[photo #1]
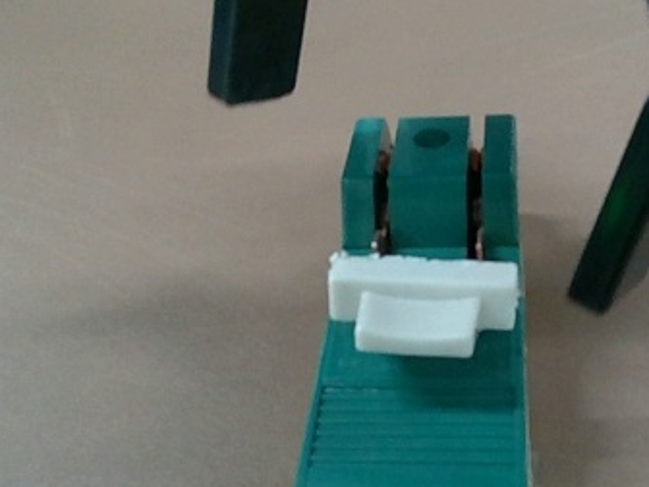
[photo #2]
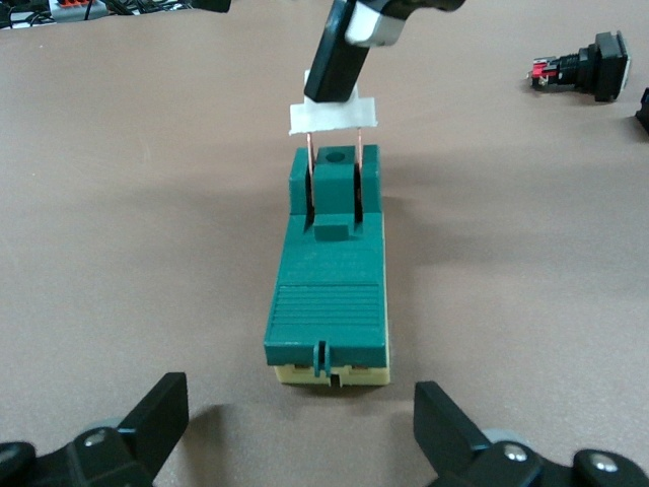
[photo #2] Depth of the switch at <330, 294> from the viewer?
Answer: That's 14.6 cm.
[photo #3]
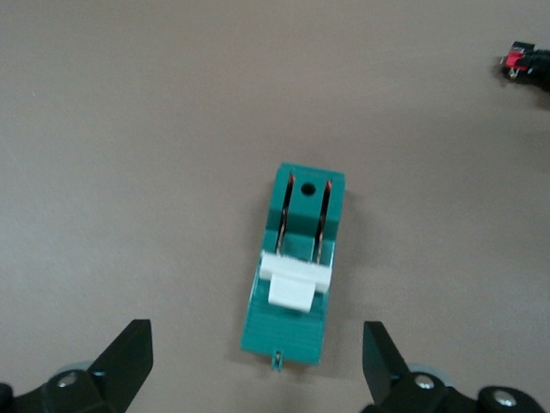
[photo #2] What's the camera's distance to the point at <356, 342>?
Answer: About 13.1 cm.
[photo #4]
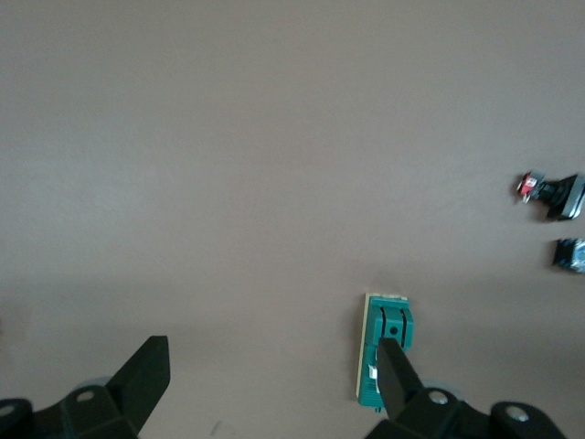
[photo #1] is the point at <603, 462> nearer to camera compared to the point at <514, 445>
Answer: no
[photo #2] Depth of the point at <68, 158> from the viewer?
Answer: Looks like 30.8 cm.
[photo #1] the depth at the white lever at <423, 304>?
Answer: About 14.2 cm from the camera.
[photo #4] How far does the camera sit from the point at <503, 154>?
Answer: Looks like 42.1 cm.
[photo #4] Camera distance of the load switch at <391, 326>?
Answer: Estimated at 36.5 cm.
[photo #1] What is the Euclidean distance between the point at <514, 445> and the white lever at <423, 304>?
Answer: It's about 3.1 cm.
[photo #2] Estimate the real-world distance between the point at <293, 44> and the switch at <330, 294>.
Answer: Around 39.6 cm.
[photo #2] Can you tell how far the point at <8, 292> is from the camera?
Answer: It's 20.7 cm away.
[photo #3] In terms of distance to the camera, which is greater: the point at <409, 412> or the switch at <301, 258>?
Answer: The switch at <301, 258>, I'd say.
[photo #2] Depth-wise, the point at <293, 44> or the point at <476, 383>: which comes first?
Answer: The point at <476, 383> sits closer.
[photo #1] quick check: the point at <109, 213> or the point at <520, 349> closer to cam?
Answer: The point at <520, 349> is closer.
